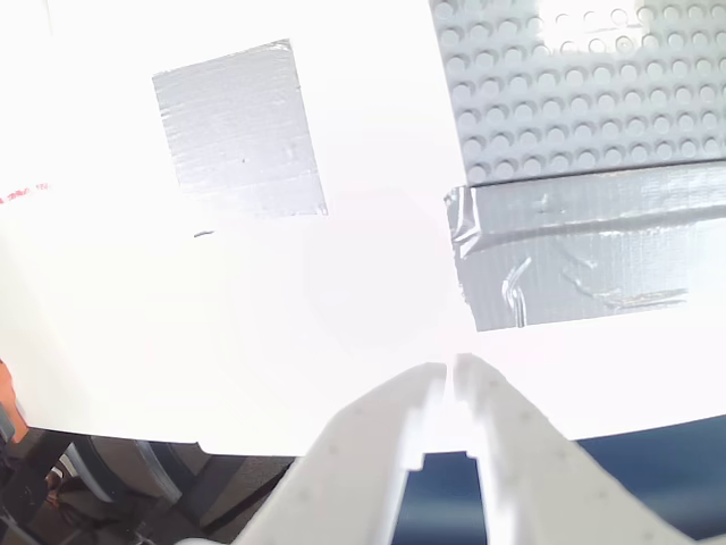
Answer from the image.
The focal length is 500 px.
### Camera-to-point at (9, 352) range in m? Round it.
Looks like 0.25 metres.

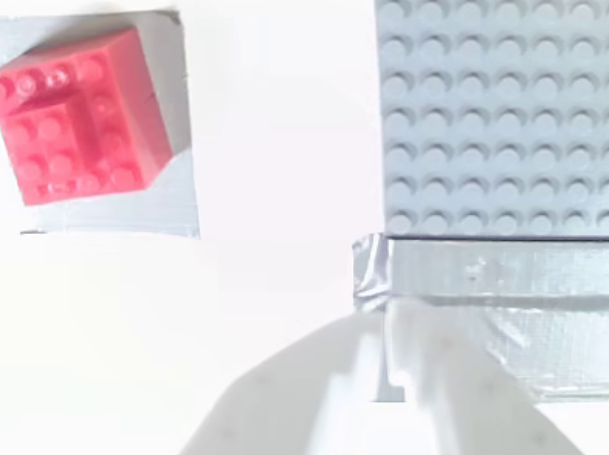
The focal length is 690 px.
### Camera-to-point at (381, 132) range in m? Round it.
Looks like 0.18 metres.

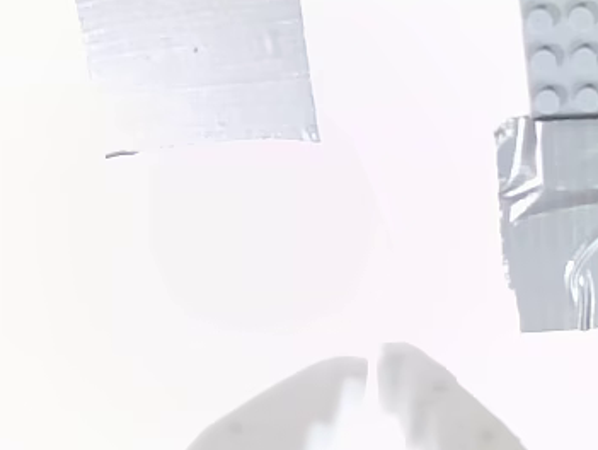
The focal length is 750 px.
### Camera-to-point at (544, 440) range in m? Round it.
Looks like 0.22 metres.

